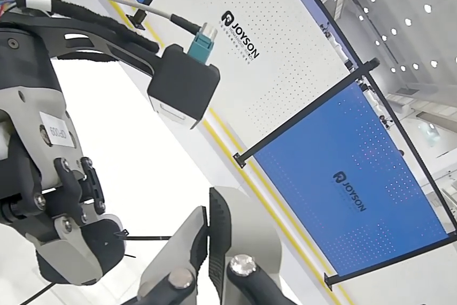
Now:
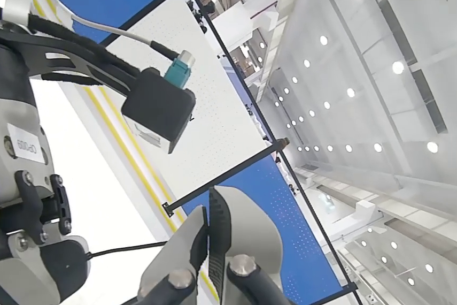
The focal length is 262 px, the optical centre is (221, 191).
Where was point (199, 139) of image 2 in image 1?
[268, 77]
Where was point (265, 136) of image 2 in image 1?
[347, 60]
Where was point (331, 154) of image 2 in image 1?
[435, 72]
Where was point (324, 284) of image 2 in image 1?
[424, 230]
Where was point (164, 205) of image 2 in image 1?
[235, 156]
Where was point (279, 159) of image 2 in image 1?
[366, 86]
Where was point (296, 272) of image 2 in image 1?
[389, 216]
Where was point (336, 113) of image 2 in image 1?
[440, 18]
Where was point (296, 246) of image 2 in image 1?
[388, 188]
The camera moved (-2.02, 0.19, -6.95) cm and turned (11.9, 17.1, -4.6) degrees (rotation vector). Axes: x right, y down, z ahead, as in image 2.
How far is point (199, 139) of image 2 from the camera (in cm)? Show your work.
Match in image 1: (268, 77)
Lens distortion: small
Without the rotation = (268, 77) rotated by (-11.9, -17.1, 4.6) degrees = (195, 139)
Disparity in x = 195 - 199 = -4 px, too small to triangulate
Depth ≈ 187.3 cm
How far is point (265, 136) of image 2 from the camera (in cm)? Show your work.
Match in image 1: (347, 60)
Lens distortion: too large to triangulate
Depth ≈ 187.3 cm
